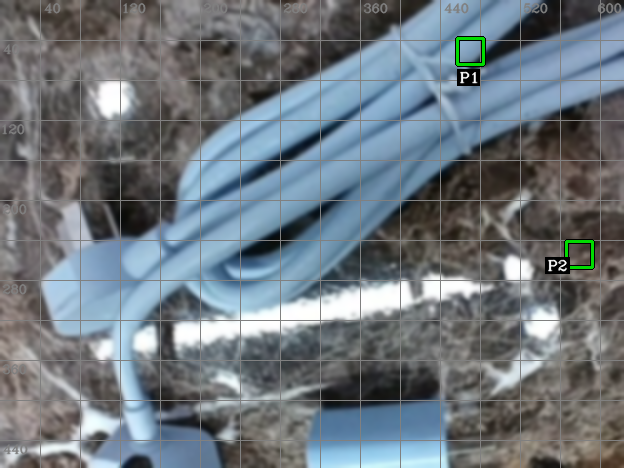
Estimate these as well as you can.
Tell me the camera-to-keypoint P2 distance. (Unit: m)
about 0.140 m

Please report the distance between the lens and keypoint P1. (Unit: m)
about 0.102 m

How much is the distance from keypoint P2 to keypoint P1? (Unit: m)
about 0.074 m

